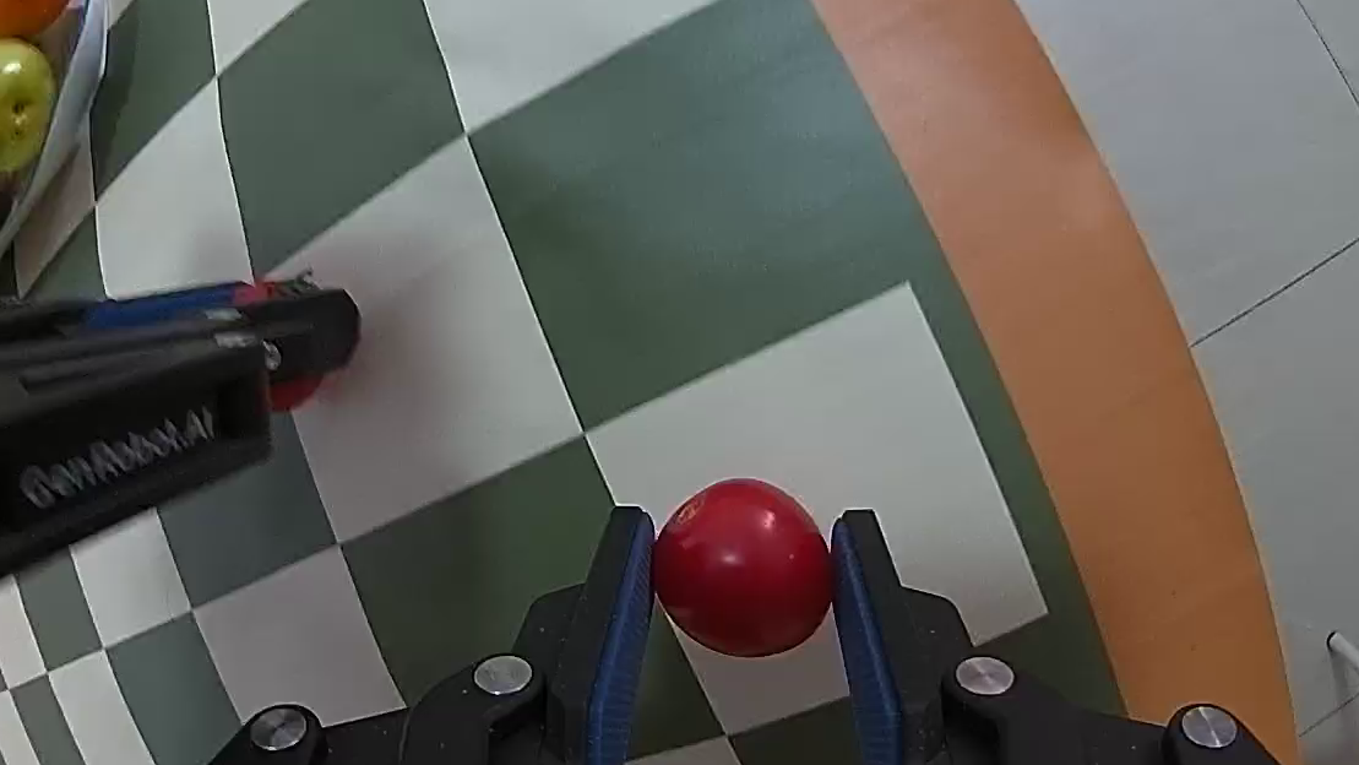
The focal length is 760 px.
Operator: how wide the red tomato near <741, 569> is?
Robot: About 3.2 cm
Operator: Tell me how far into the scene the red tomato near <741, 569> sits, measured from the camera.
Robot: About 12.0 cm
